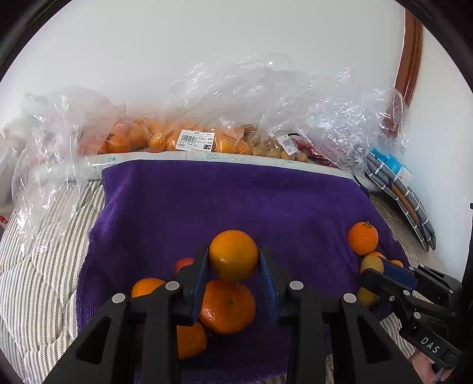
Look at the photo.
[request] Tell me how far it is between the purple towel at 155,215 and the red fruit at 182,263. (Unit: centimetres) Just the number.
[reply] 6.6
